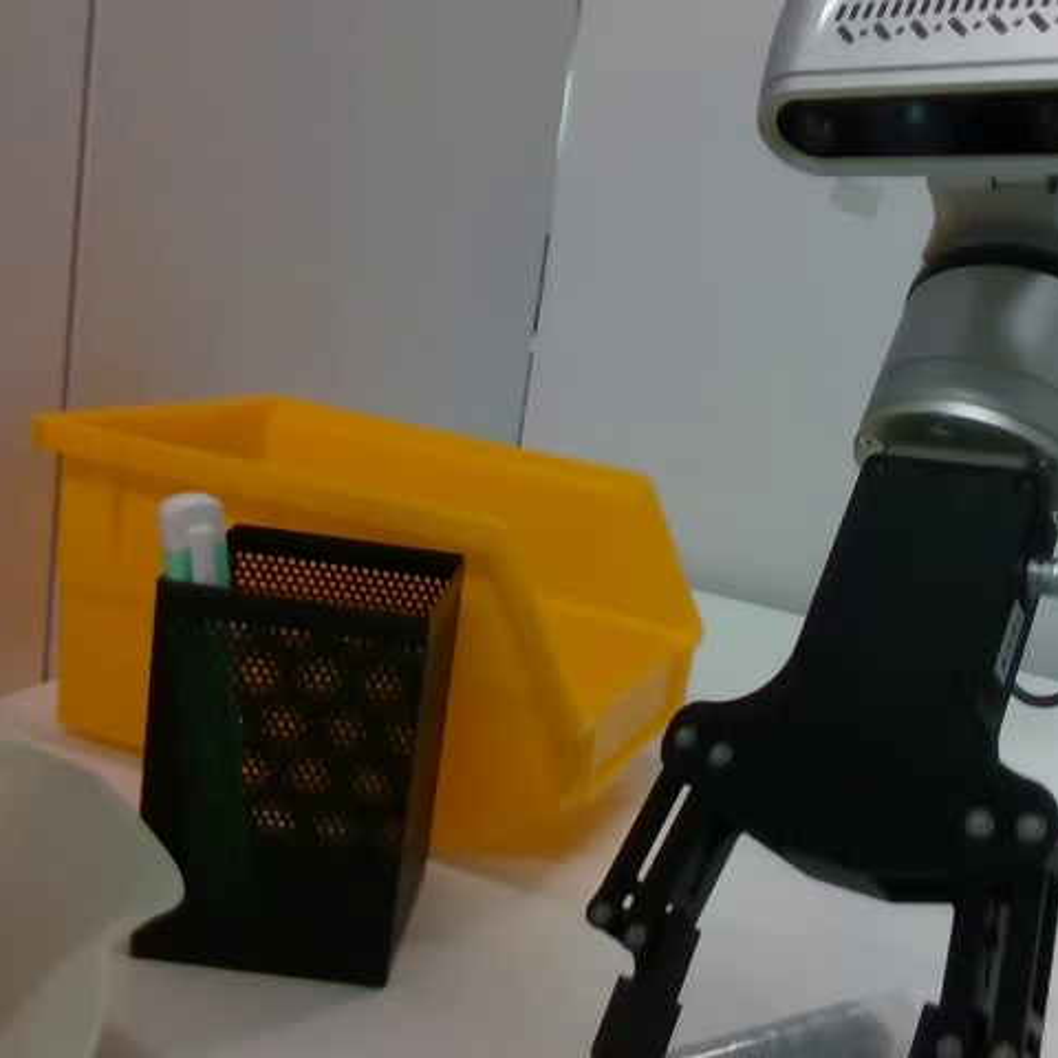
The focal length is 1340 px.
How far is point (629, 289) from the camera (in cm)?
88.1
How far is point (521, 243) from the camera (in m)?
0.86
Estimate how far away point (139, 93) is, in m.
0.53
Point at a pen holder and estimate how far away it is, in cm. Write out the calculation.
Pixel: (294, 759)
Opposite edges: (260, 973), (315, 536)
Span in the image = √((315 − 260)² + (973 − 536)²) = 440 px
Real span ≈ 12.9 cm
Depth = focal length × real span ÷ span in the image = 1340 × 12.9 ÷ 440 = 39.3 cm
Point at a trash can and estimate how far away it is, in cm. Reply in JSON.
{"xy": [472, 605], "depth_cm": 43.1}
